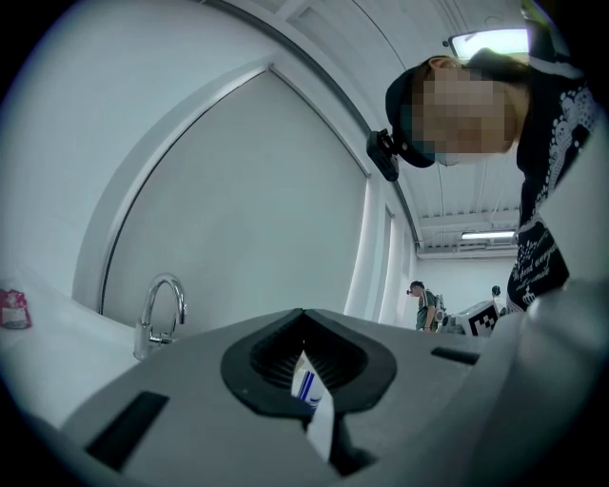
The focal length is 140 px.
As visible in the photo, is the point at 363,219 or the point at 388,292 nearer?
the point at 363,219

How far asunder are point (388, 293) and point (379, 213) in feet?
4.49

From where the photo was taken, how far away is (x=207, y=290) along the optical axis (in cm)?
53.3

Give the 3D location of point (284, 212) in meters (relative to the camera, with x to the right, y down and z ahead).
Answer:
(-0.121, -0.172, 0.826)

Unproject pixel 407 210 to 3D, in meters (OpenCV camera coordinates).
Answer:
(2.141, -0.650, 2.577)

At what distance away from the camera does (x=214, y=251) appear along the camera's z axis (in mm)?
563

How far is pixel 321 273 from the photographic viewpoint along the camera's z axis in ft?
3.39

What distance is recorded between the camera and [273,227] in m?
0.78

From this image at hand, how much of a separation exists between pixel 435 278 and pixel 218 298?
559.1cm

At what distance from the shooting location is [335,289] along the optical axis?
1.15m

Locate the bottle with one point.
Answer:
(306,382)

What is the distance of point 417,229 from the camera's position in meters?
2.92

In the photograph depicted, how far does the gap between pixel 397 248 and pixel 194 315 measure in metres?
2.70

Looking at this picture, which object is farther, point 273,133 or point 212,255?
point 273,133

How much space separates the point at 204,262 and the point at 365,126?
1.99 metres

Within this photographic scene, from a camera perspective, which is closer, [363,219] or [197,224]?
[197,224]

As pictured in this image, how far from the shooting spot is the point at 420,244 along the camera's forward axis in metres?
3.65

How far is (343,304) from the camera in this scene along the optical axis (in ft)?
4.06
